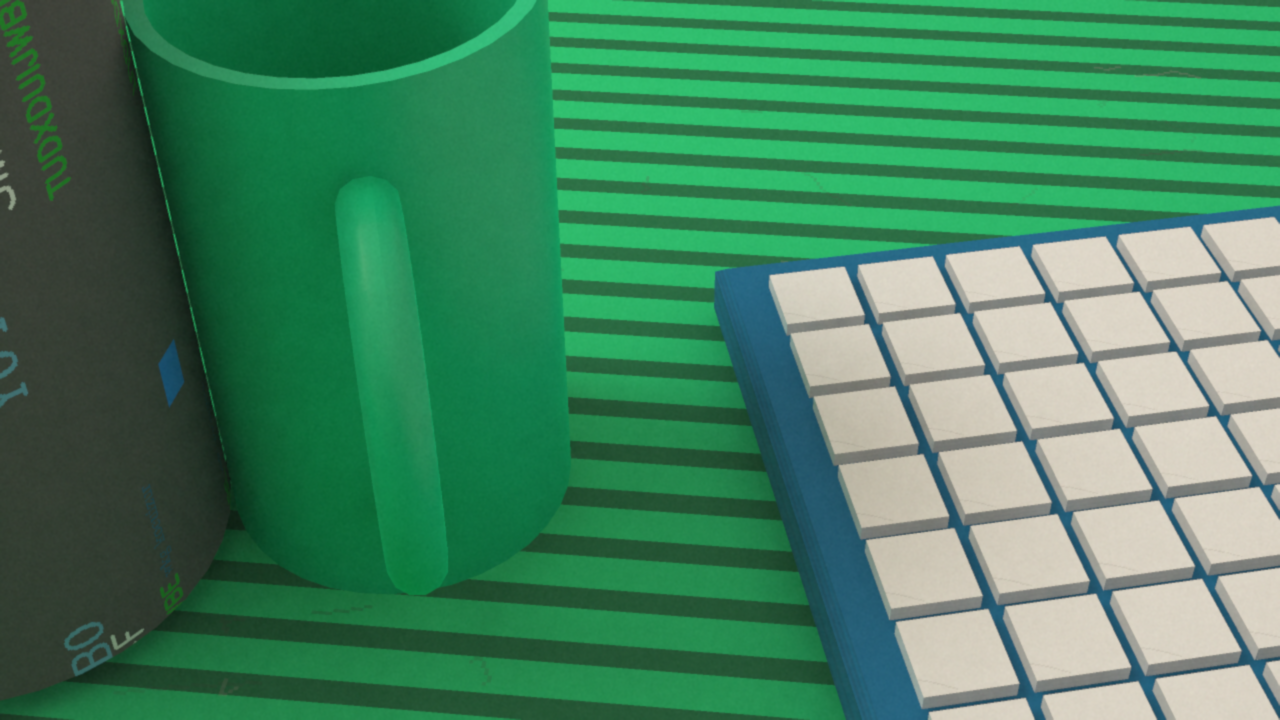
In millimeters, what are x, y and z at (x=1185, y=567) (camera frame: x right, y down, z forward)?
(94, 36, 304)

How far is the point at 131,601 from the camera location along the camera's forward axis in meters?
0.303

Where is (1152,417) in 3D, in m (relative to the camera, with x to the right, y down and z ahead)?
(0.097, 0.011, 0.334)

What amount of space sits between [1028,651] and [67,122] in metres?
0.171

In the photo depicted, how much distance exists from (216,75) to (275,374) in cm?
5.7

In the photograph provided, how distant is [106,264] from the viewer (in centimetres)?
26.9

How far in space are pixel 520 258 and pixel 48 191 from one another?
0.250 feet

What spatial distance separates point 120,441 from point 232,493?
0.061 metres

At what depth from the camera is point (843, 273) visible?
0.367m

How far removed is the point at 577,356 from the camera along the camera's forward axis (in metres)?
0.374

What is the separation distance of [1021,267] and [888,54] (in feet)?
0.376

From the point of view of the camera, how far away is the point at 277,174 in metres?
0.263

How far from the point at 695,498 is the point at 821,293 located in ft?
0.171

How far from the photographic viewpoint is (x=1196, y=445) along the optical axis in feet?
1.073

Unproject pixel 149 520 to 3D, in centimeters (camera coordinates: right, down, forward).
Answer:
(-8.3, 2.7, 29.9)

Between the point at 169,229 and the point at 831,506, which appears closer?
the point at 169,229

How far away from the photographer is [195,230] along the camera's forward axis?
282 millimetres

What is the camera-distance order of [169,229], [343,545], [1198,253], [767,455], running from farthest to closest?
1. [1198,253]
2. [767,455]
3. [343,545]
4. [169,229]

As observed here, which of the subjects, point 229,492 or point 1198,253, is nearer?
point 229,492

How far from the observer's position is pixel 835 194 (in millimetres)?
417

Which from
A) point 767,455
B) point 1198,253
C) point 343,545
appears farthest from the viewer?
point 1198,253

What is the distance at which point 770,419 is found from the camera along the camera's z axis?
13.36 inches
